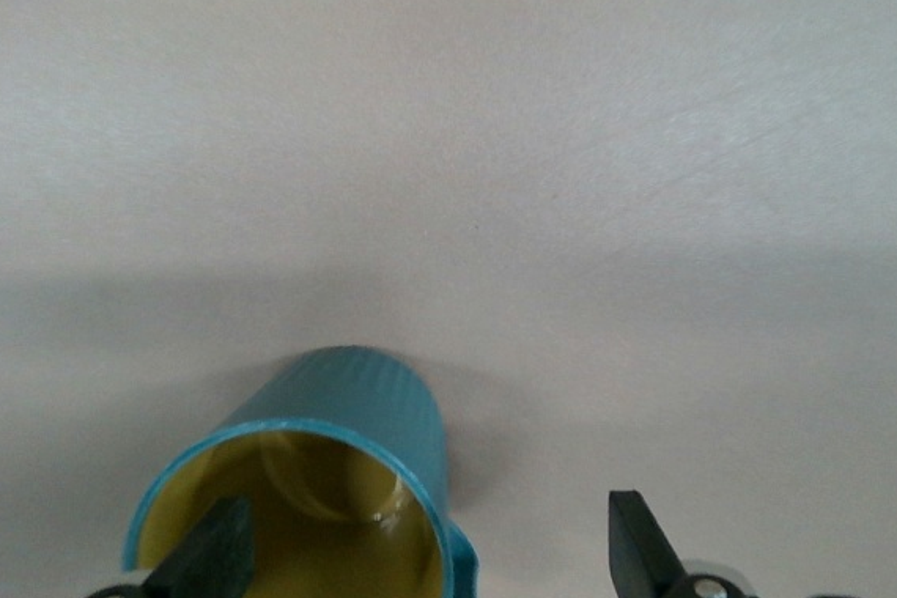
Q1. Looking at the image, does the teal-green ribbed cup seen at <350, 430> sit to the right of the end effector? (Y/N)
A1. N.

